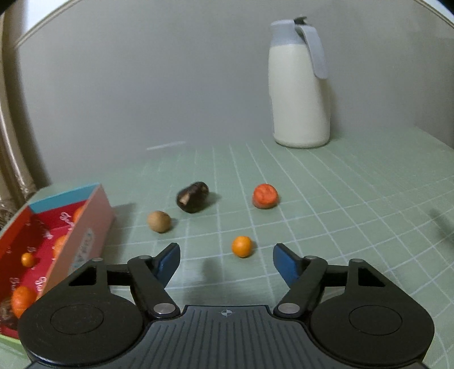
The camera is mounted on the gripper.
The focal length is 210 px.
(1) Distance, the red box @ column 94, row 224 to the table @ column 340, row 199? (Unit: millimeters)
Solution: Around 307 mm, point to point.
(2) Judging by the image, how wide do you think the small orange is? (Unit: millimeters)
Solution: The small orange: about 20 mm.
